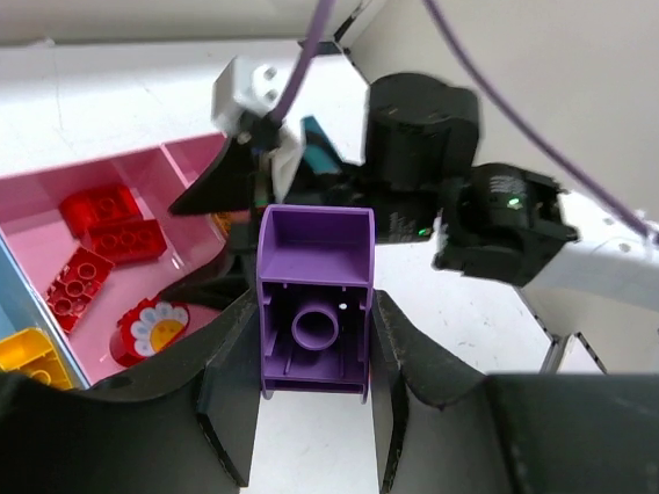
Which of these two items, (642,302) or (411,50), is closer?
(642,302)

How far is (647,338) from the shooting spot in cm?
82.0

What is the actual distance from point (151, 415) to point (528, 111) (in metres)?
0.87

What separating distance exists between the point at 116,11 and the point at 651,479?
60.5cm

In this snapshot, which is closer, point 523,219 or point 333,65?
point 523,219

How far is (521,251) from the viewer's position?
11.82 inches

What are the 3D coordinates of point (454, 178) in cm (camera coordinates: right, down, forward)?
(7.9, -4.4, 28.8)

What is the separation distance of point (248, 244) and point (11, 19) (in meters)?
0.38

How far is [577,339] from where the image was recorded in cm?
88.8

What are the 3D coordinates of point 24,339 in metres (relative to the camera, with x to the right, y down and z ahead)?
(-0.197, 0.060, 0.293)

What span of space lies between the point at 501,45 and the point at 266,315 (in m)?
0.81

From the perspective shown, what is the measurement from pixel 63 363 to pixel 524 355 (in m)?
0.69

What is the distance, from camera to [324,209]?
0.444 feet

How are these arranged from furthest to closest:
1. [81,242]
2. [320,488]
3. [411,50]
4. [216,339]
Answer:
[411,50]
[320,488]
[81,242]
[216,339]

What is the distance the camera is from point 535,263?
0.31 metres

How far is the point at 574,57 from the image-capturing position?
2.383 ft

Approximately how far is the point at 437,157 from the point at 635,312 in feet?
2.47

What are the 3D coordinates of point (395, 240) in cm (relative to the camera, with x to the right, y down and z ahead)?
(4.7, -0.5, 32.6)

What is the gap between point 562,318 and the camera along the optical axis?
2.962 feet

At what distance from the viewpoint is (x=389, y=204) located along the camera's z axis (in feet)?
1.01

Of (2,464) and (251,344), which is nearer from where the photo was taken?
(2,464)

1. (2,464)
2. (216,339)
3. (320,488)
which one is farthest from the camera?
(320,488)

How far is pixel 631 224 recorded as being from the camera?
0.32 meters
